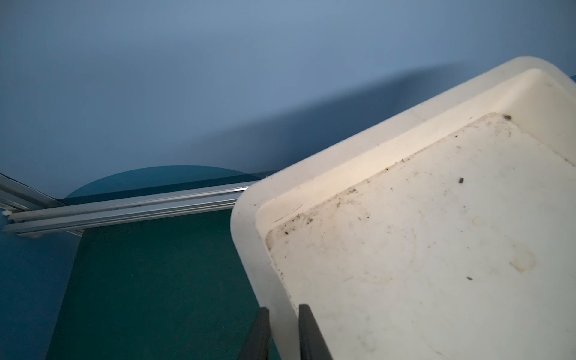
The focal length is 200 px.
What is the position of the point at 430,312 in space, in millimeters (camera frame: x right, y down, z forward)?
(86, 64, 118)

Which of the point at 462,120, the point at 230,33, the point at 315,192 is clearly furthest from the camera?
the point at 230,33

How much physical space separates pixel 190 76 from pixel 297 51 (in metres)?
0.12

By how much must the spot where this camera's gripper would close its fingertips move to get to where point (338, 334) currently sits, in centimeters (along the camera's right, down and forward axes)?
(3.1, 2.4, 2.0)

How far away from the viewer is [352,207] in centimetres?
14.3

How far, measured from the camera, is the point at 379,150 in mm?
131

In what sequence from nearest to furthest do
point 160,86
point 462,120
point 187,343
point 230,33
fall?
1. point 462,120
2. point 230,33
3. point 160,86
4. point 187,343

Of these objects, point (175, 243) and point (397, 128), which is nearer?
point (397, 128)

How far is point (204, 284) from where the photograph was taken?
1.172 ft

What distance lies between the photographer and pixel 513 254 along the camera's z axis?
13.0cm

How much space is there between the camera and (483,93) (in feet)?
0.47

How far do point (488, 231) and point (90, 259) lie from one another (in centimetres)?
57.2

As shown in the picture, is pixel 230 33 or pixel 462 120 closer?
pixel 462 120

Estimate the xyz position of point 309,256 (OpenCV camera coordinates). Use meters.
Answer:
(0.016, 0.037, 0.131)

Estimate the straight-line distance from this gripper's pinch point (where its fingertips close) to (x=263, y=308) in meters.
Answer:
0.01

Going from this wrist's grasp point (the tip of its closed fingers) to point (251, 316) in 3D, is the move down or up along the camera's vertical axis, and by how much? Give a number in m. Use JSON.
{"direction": "down", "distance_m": 0.136}

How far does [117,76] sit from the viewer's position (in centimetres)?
21.6

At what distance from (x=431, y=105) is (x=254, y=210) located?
0.453 ft

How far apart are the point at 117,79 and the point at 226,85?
113mm

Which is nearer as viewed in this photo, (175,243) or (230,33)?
(230,33)

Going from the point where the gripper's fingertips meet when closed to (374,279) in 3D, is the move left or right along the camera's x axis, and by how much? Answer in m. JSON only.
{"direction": "right", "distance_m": 0.056}

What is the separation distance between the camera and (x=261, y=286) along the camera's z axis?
97 mm

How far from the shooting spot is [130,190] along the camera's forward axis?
1.230ft

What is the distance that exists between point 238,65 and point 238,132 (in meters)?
0.09

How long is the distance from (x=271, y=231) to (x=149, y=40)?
20.8 centimetres

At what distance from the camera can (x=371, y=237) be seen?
135 mm

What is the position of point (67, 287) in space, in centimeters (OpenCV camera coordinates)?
(-39.7, 15.6, 36.8)
